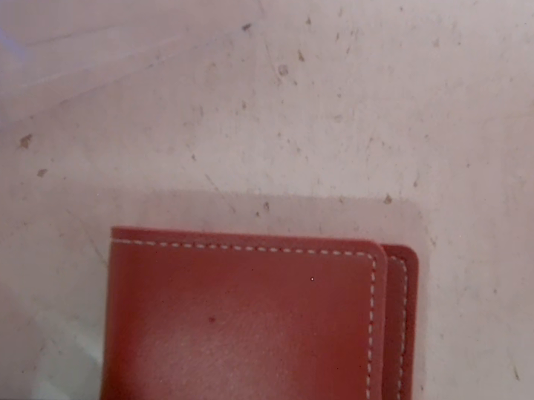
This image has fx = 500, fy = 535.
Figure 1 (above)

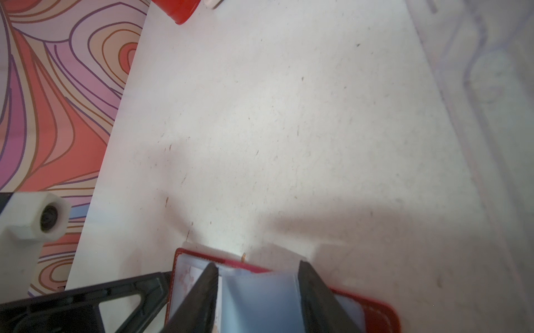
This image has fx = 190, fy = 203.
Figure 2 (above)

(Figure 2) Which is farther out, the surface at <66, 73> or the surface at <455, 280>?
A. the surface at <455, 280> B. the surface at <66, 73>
B
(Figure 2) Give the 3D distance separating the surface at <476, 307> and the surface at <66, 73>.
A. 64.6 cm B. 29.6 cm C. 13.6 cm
A
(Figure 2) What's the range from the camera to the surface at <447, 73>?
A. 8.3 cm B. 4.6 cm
A
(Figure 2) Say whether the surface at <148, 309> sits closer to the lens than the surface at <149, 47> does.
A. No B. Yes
B
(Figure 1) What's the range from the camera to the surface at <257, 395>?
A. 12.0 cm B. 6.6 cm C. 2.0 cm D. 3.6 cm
A
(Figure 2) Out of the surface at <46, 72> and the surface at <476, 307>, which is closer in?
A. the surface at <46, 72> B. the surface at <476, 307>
B
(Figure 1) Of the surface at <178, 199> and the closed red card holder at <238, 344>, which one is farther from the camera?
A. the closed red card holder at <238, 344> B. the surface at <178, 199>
B
